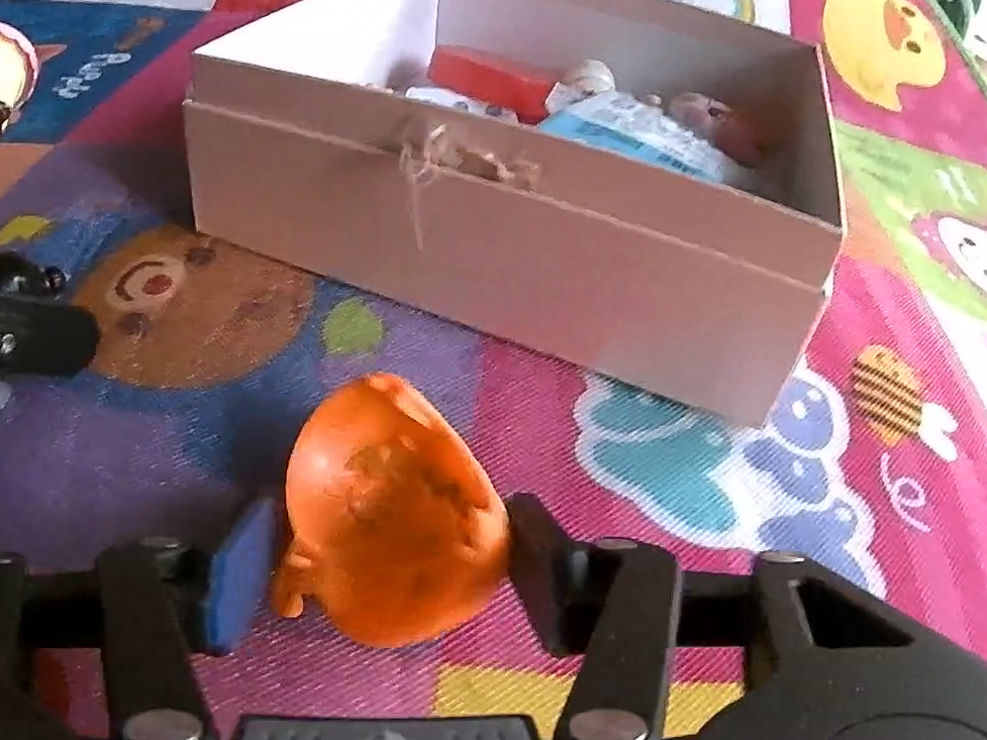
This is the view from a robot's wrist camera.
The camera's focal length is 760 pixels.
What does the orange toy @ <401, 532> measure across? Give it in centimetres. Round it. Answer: 4
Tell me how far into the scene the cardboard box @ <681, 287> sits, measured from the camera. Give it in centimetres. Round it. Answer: 18
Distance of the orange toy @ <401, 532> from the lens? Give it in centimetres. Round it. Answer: 12
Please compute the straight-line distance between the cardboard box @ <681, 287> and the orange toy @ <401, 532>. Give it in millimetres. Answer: 105
